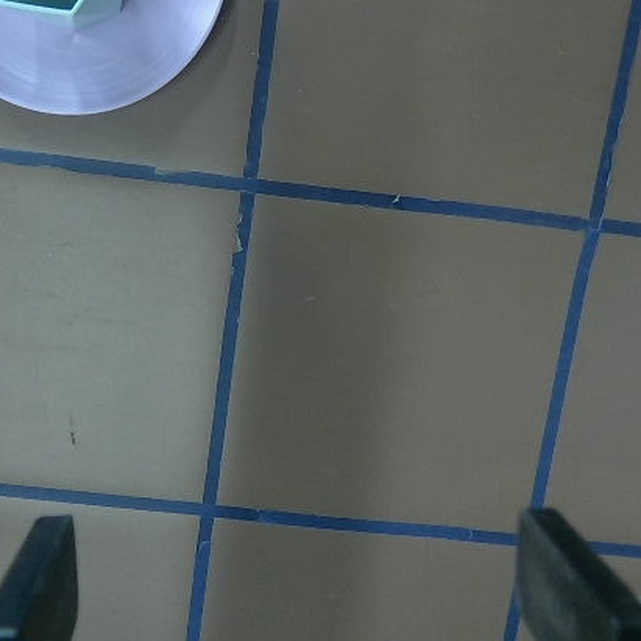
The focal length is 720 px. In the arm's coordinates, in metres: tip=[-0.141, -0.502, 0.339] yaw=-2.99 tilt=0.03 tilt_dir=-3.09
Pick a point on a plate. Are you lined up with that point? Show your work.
Plate: pixel (153, 42)
Where the gripper would land: (243, 294)
Error right in the image: about -0.055 m
Error up in the image: about 0.169 m
Image right, in the arm's axes = (cos(yaw), sin(yaw)) = (cos(-2.99), sin(-2.99)) = (-0.989, -0.151)
Image up, in the arm's axes = (-sin(yaw), cos(yaw)) = (0.151, -0.989)
Move = error right * image right + error up * image up = -0.055 * (-0.989, -0.151) + 0.169 * (0.151, -0.989) = (0.080, -0.159) m
New position = tip + move = (-0.141, -0.502) + (0.080, -0.159) = (-0.061, -0.661) m
Length of the move = sqrt(0.080^2 + (-0.159)^2) = 0.178 m
Lined up (within 0.02 m)? 0.178 >= 0.02, so no
